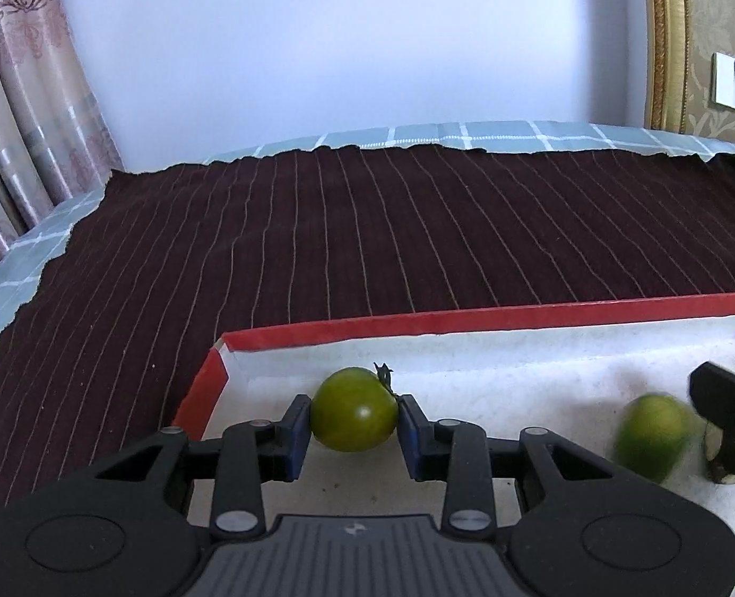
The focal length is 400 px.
### what is distance between the spot at pixel (456, 563) and the pale blue checked cover at pixel (464, 133)
(in inches) No need to be exact. Just the number.
18

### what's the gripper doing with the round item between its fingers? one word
Grasping

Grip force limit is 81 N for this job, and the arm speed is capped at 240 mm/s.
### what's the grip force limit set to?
The grip force limit is 81 N.

### How far is the spot at pixel (55, 191) from me, looking through this camera (inches)? No need to be exact. Just the number.
29

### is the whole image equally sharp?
No, the right side is blurry while the middle is fairly sharp.

### Depth check: which is nearer the camera, the green tomato at pixel (353, 409) or the pale blue checked cover at pixel (464, 133)?
green tomato

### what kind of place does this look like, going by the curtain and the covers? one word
Bedroom

### Kindly provide the distance between the spot at pixel (385, 10) and the green tomato at pixel (353, 409). (in inches) No need to be exact. Just the number.
27

